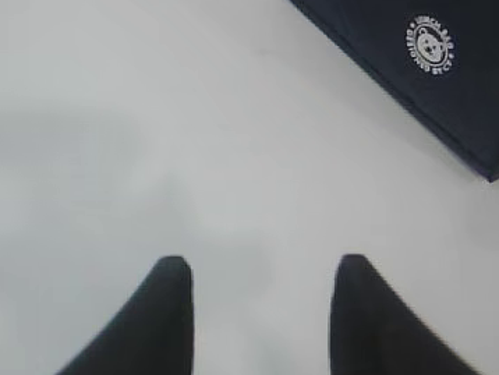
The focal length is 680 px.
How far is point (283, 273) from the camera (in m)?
0.290
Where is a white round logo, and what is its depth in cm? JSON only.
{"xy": [430, 41], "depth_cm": 29.7}
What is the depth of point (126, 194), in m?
0.313
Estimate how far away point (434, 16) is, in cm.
28.7
